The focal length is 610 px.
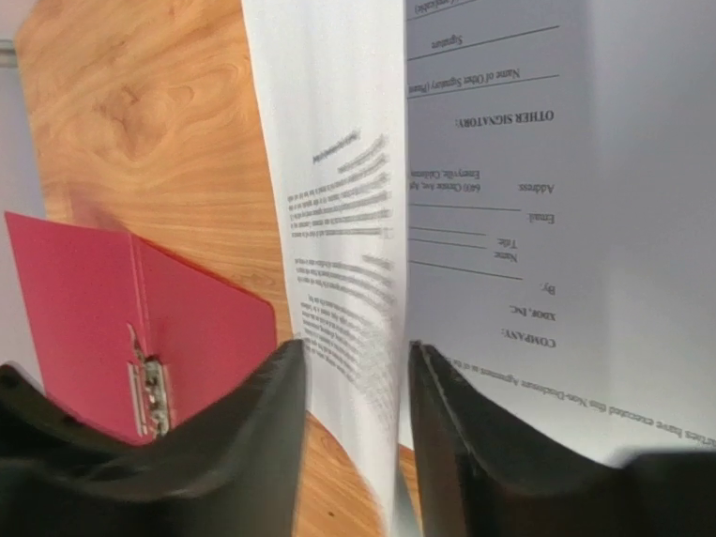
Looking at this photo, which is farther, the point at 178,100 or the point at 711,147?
the point at 178,100

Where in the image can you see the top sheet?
[333, 156]

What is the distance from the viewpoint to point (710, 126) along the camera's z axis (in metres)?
0.143

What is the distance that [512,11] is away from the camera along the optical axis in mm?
181

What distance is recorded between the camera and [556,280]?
186mm

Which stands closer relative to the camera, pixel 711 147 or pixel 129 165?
pixel 711 147

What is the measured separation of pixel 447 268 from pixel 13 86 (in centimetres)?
84.4

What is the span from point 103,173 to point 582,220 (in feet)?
1.650

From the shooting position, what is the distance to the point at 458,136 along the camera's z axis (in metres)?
0.207

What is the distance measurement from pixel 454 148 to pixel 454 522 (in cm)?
16.0

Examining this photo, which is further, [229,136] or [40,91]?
[40,91]

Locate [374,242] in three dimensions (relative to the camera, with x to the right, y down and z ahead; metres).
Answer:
(0.004, -0.006, 0.149)

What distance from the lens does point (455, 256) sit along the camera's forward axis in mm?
219

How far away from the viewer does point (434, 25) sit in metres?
0.207

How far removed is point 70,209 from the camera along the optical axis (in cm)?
71.3

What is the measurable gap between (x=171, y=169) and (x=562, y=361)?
32.4 centimetres

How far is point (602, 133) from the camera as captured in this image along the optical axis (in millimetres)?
165

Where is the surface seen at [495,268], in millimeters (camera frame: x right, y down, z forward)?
(47, 0, 204)
